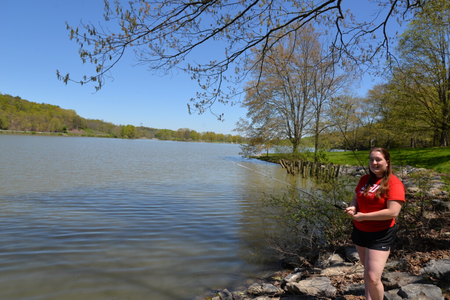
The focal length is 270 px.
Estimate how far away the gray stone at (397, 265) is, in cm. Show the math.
Edge pixels: (384, 266), (408, 266)
Real size ≈ 36.3 cm
Size in pixels = 408 - 384 = 24 px
Distance = focal length × real size / size in pixels = 270 × 36.3 / 24 = 408.4 cm
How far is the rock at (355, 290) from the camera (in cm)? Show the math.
Edge pixels: (342, 290), (364, 289)
Real size ≈ 28.8 cm
Size in pixels = √((364 - 342)² + (290 - 289)²) = 22 px
Distance = focal length × real size / size in pixels = 270 × 28.8 / 22 = 353.5 cm
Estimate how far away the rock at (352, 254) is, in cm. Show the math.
Edge pixels: (352, 246), (352, 262)
Real size ≈ 29.4 cm
Size in pixels = 262 - 246 = 16 px
Distance = focal length × real size / size in pixels = 270 × 29.4 / 16 = 496.1 cm
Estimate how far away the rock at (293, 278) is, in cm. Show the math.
Edge pixels: (283, 279), (301, 276)
Real size ≈ 30.0 cm
Size in pixels = √((301 - 283)² + (279 - 276)²) = 18 px
Distance = focal length × real size / size in pixels = 270 × 30.0 / 18 = 450.0 cm
